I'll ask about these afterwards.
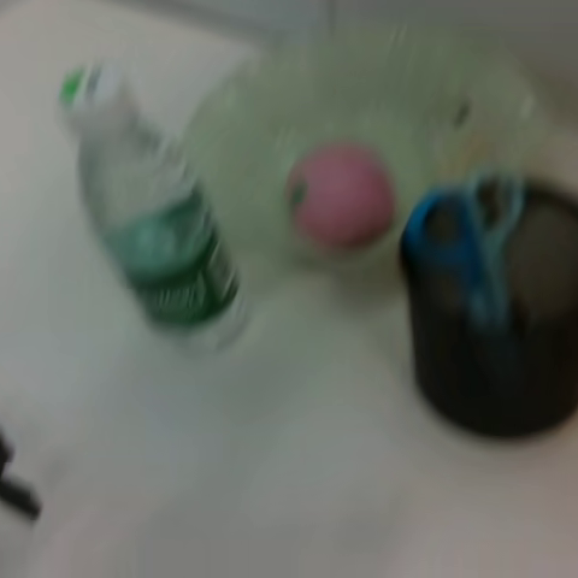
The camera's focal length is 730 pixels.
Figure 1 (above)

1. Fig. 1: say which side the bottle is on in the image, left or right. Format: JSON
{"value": "left"}
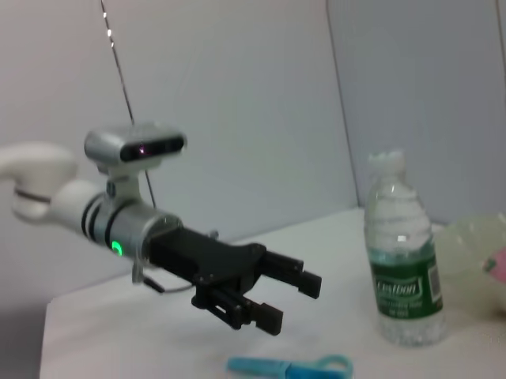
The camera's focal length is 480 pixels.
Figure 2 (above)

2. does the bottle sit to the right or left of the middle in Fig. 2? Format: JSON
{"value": "right"}
